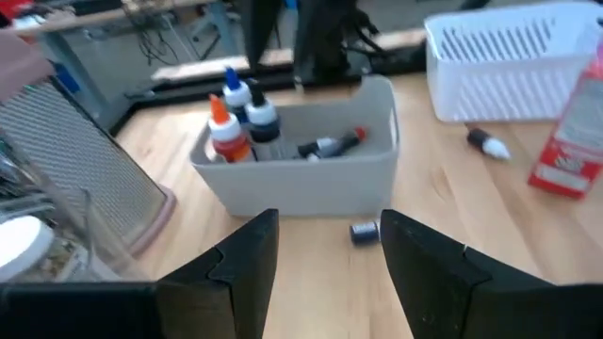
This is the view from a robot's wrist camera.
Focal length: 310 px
Prompt: Give me the depth of the grey tray at 311,174.
Response: About 10.2 in

Prompt: How much distance separates the camera from point 394,306?
Response: About 9.1 in

Prompt: Need the closer of point 304,309 and point 107,159 to the camera.
Response: Point 304,309

Prompt: The grey tray at 311,174 to point 107,159, how far?
Response: About 7.6 in

Prompt: Point 297,296 and point 469,251: which of them is farther from the lens?
Response: Point 297,296

Prompt: Checking: how far is point 233,206 from my camera right now?
Response: About 12.2 in

Prompt: Please tell me the depth of point 571,149 as seen from the camera.
Response: About 9.6 in

Prompt: what is distance between point 304,309 and point 571,149
Response: About 9.9 in

